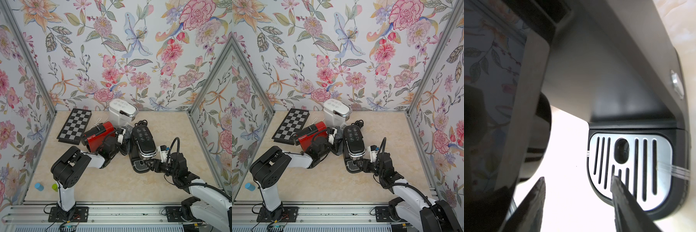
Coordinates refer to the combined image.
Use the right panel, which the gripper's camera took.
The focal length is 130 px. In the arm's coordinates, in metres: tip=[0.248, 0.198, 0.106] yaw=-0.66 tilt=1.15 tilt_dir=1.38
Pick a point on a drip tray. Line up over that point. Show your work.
Drip tray: pixel (630, 170)
Going straight down, the gripper lands at: (629, 185)
Offset right in the picture ≈ 0.004 m
Offset up in the picture ≈ 0.013 m
Picture right, in the arm's axes = (cos(yaw), sin(yaw)) = (cos(-0.66), sin(-0.66)) = (0.790, -0.613)
Picture up, in the arm's axes = (-sin(yaw), cos(yaw)) = (0.613, 0.790)
Move = offset right * picture right + offset up * picture up = 0.004 * (0.790, -0.613) + 0.013 * (0.613, 0.790) = (0.011, 0.008) m
Goal = tip + move = (0.248, 0.198) + (0.011, 0.008) = (0.259, 0.206) m
Distance to move = sqrt(0.011^2 + 0.008^2) = 0.014 m
Lined up already (within 0.02 m)? 0.014 < 0.02, so yes
